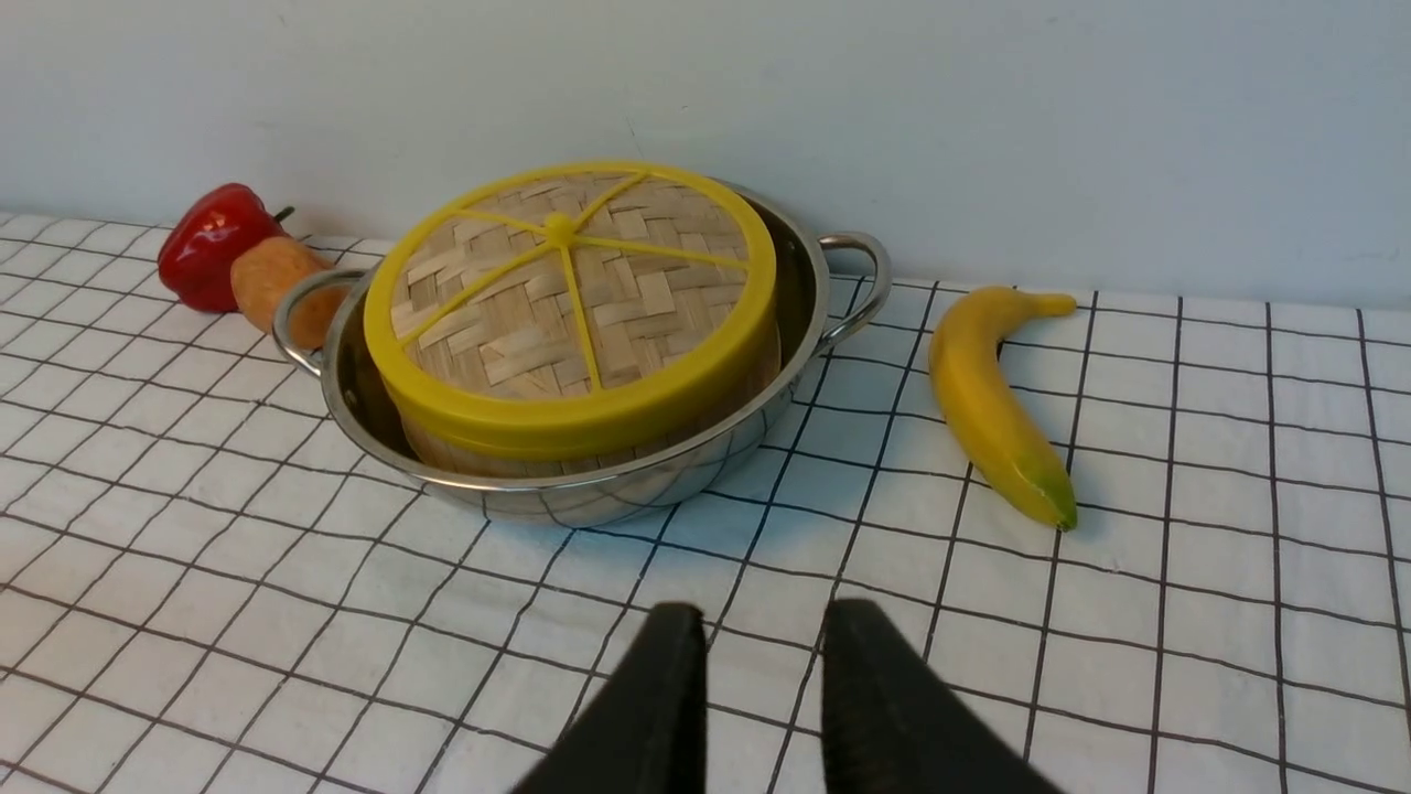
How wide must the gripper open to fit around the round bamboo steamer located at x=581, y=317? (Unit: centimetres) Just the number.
21.0
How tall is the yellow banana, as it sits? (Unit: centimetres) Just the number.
3.3
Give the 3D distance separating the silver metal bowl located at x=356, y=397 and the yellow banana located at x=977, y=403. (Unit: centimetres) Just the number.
32.7
